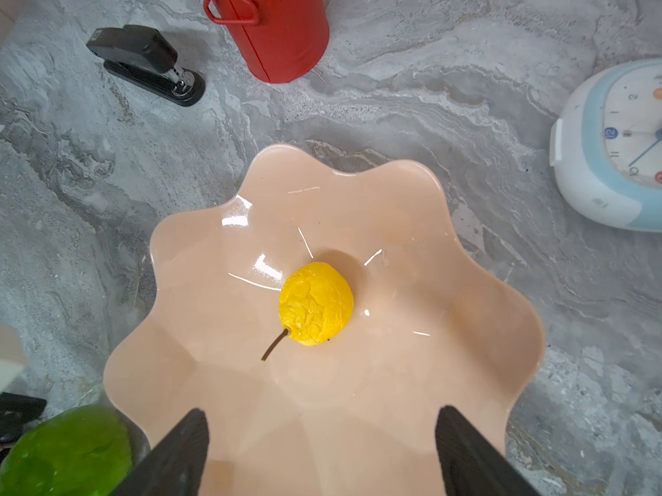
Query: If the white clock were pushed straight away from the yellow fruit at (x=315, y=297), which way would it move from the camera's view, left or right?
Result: right
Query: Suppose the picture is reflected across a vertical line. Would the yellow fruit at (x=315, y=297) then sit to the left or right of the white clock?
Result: right
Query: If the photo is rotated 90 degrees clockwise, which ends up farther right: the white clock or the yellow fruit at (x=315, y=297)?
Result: the white clock
